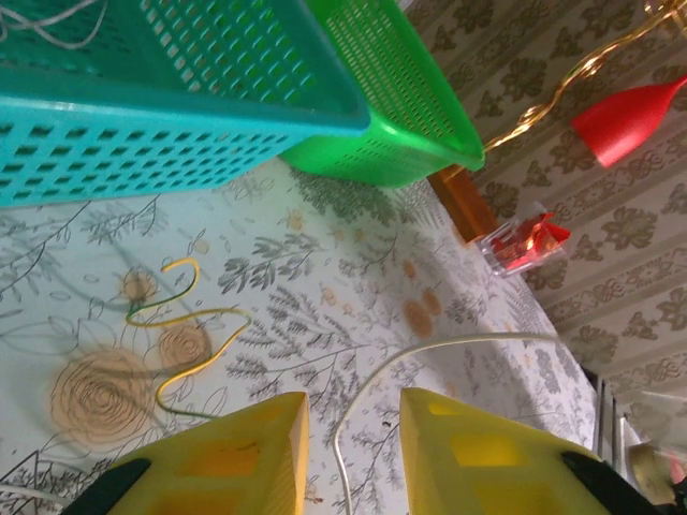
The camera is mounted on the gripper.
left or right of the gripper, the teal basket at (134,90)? left
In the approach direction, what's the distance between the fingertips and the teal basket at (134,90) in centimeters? 5.9
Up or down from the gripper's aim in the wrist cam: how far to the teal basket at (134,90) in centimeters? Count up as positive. +6.3
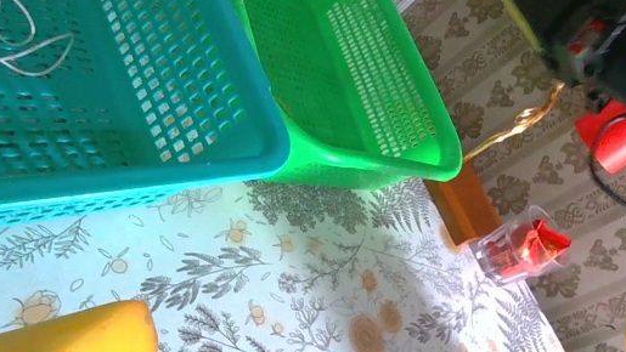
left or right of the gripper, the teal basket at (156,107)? left
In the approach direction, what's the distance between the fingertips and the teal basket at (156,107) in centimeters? 24.7
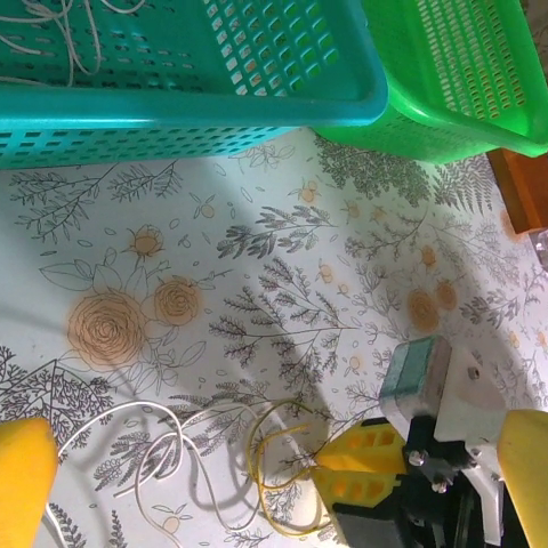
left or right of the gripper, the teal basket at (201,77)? left
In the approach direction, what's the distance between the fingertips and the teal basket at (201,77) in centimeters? 26.7
